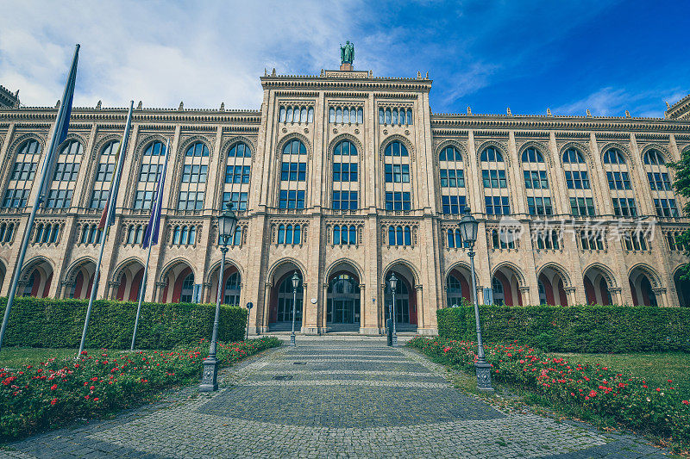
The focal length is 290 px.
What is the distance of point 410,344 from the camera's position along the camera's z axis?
18516 millimetres

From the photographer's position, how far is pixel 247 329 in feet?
79.4

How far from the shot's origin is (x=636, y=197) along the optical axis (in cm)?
3262

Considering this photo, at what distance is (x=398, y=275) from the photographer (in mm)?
34031

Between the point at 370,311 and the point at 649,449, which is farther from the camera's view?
the point at 370,311

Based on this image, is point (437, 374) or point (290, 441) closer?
point (290, 441)

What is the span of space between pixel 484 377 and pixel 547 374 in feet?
5.49

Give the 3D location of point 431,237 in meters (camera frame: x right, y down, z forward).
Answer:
(8.68, 0.78, 28.89)

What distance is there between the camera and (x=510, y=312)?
656 inches

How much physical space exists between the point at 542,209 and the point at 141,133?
46401mm

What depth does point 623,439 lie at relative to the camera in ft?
18.3

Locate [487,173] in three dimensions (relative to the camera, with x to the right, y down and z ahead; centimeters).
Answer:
(1639, -644, 3312)

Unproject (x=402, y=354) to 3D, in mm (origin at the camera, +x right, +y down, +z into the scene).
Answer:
(3079, 6714, 15492)

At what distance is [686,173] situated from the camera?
22922 millimetres

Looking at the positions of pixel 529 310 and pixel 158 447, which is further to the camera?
pixel 529 310

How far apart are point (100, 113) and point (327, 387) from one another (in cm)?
4174

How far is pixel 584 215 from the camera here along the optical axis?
31703 mm

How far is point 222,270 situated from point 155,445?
6.05 m

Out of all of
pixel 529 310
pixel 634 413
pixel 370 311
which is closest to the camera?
pixel 634 413

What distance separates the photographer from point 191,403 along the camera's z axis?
7383mm

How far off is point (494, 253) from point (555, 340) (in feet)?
48.3

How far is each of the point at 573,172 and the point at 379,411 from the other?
3857 cm

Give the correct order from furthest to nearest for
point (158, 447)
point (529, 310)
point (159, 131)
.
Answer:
point (159, 131) > point (529, 310) > point (158, 447)
